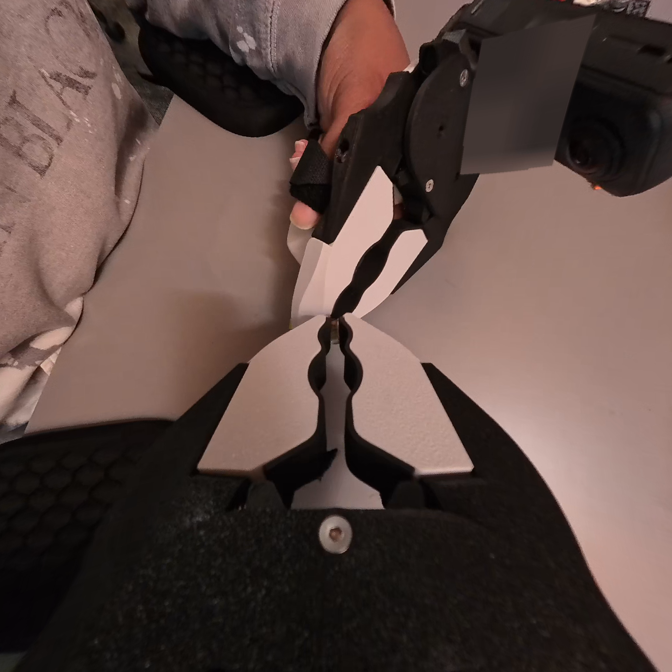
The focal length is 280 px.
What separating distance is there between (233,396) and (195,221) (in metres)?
0.207

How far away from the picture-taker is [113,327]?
0.221m

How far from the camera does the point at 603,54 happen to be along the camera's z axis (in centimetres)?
8.9

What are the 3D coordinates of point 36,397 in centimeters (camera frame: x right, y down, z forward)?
(-25.4, 5.2, 23.9)

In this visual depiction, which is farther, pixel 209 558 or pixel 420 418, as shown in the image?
pixel 420 418

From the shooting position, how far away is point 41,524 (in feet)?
0.581

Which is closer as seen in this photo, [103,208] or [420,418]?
[420,418]

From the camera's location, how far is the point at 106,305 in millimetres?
225

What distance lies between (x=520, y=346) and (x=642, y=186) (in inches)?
4.50

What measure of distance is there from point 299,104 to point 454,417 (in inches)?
11.28

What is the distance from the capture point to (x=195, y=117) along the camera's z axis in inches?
9.90

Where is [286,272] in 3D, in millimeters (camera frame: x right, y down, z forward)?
(-38, -49, 219)

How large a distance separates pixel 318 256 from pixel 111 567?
118mm

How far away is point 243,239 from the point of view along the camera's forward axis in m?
0.227

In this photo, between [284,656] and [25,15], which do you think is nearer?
[284,656]

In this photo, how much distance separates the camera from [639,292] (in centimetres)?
19.6

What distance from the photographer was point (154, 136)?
0.250 meters

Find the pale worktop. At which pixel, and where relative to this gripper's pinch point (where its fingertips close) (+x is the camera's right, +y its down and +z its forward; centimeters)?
[509,327], offset (12.2, 0.3, 5.4)
